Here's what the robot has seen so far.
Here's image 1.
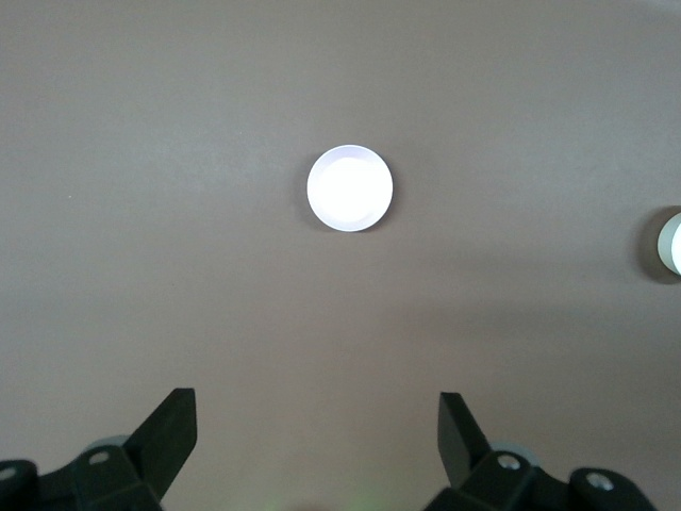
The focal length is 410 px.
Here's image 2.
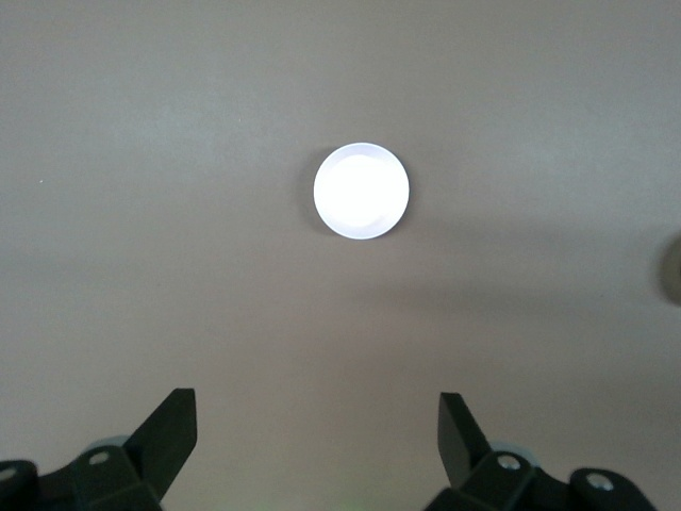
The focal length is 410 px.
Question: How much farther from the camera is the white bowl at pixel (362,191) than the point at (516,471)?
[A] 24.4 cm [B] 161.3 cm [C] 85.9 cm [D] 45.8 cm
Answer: D

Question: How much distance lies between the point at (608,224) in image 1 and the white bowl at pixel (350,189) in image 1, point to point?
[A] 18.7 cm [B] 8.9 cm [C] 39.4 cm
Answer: C

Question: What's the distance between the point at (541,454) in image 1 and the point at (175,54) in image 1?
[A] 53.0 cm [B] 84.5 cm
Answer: B

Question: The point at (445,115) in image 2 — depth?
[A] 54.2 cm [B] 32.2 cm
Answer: A

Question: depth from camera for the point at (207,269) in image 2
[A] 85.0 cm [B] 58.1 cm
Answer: B

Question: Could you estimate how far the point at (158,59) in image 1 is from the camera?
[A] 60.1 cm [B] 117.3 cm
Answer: A

